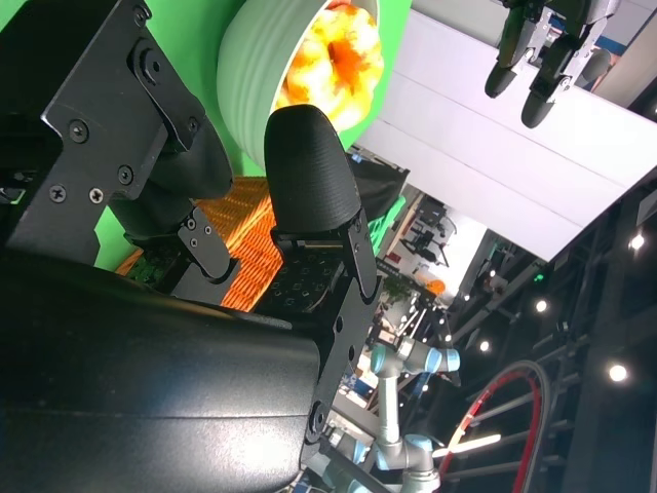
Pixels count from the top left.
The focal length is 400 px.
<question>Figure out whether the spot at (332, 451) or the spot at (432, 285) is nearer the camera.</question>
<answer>The spot at (332, 451)</answer>
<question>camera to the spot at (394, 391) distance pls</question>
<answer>Roughly 155cm</answer>
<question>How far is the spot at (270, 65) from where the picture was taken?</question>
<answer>Roughly 33cm</answer>
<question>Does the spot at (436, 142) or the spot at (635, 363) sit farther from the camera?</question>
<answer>The spot at (635, 363)</answer>
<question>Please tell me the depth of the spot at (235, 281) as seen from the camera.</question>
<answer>Roughly 56cm</answer>
